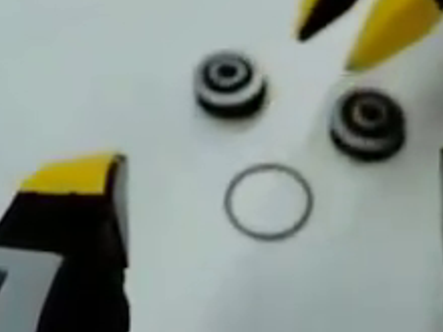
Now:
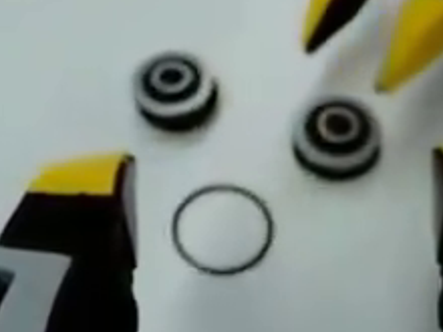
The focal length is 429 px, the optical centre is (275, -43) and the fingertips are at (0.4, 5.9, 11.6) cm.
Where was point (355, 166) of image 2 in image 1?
[384, 148]
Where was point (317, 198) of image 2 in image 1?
[350, 175]
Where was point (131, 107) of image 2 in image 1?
[192, 98]
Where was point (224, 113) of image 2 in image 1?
[272, 103]
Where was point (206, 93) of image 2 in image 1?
[257, 86]
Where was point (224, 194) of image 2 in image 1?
[270, 171]
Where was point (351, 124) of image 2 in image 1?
[380, 112]
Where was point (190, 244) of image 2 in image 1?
[241, 214]
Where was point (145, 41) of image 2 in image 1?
[190, 44]
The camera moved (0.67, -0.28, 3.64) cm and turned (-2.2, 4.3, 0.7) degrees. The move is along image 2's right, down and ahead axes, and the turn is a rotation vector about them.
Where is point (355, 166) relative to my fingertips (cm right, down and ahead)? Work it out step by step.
Same point in image 1: (384, 148)
Lens distortion: large, but it has little effect on this depth
Corrected for the turn = (384, 148) rotated by (2.2, -4.3, -0.7) degrees = (351, 125)
Shift in y = 125 - 166 = -41 px
Pixels from centre = 125 - (-43) = 168 px
Depth = (focal length × move down - pixels from centre × move ahead) / shift = (429 × (-0.28) - 168 × 3.64) / (-41) = (-120.12 - 611.52) / (-41) = -731.64 / (-41) = 17.8 cm
Right of the camera ≈ 3.7 cm
Down from the camera ≈ 9.5 cm
From the fingertips = (right, down, depth) - fingertips = (3.7, 9.5, 17.8) - (0.4, 5.9, 11.6) = (3.3, 3.6, 6.2) cm
Would the fingertips close on that exact spot? no
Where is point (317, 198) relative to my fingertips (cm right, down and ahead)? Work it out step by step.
Same point in image 1: (350, 175)
Lens distortion: large, but it has little effect on this depth
Corrected for the turn = (350, 175) rotated by (2.2, -4.3, -0.7) degrees = (319, 152)
Shift in y = 152 - 198 = -46 px
Pixels from centre = 152 - (-43) = 195 px
Depth = (focal length × move down - pixels from centre × move ahead) / shift = (429 × (-0.28) - 195 × 3.64) / (-46) = (-120.12 - 709.8) / (-46) = -829.92 / (-46) = 18.0 cm
Right of the camera ≈ 2.0 cm
Down from the camera ≈ 11.4 cm
From the fingertips = (right, down, depth) - fingertips = (2.0, 11.4, 18.0) - (0.4, 5.9, 11.6) = (1.6, 5.5, 6.4) cm
Would the fingertips close on that exact spot? no
